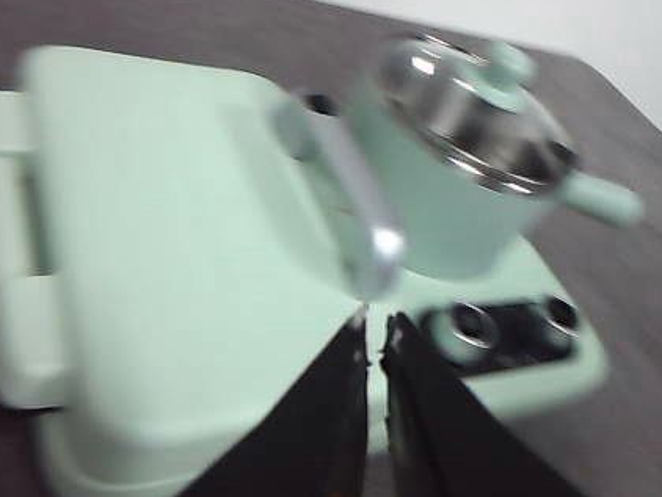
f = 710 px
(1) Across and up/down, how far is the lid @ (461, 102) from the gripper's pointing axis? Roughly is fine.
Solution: Right 2 inches, then down 2 inches.
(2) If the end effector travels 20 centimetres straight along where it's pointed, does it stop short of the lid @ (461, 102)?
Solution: Yes.
